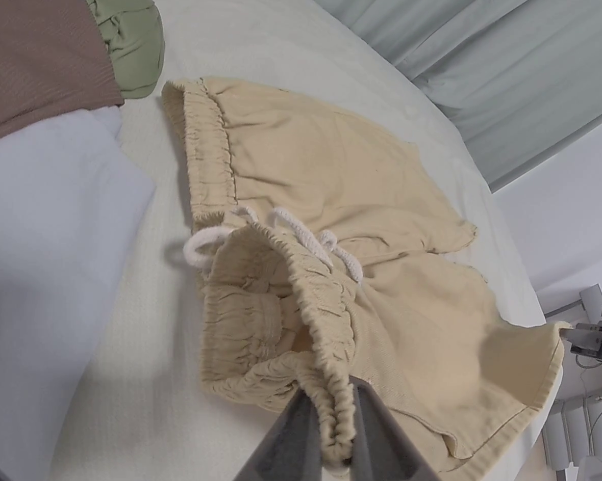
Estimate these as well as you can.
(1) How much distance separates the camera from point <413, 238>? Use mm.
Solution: 255 millimeters
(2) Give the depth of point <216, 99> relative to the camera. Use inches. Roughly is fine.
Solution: 7 inches
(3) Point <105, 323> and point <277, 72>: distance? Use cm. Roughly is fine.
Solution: 34 centimeters
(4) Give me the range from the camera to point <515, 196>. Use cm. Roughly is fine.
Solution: 167 centimeters
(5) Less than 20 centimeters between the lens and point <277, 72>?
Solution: no
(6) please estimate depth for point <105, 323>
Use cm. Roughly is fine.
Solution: 11 centimeters
